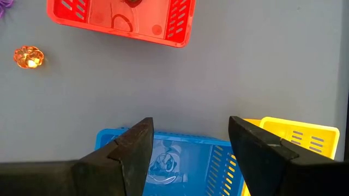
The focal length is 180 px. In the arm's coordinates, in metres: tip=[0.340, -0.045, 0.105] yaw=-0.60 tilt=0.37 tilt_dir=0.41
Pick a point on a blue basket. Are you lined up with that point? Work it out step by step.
Blue basket: pixel (185, 158)
Where the gripper would land: (163, 107)
Gap right in the picture ≈ 0.029 m
Gap up in the picture ≈ -0.067 m
Picture right, in the arm's axes = (cos(yaw), sin(yaw)) = (cos(-0.60), sin(-0.60)) = (0.825, -0.565)
Picture up, in the arm's axes = (-sin(yaw), cos(yaw)) = (0.565, 0.825)
Move = gap right × picture right + gap up × picture up = 0.029 × (0.825, -0.565) + (-0.067) × (0.565, 0.825) = (-0.014, -0.072) m
Target = tip + move = (0.340, -0.045) + (-0.014, -0.072) = (0.326, -0.117) m
Distance to move = √((-0.014)² + (-0.072)²) = 0.073 m
Lined up (within 0.02 m)? 0.073 ≥ 0.02, so no
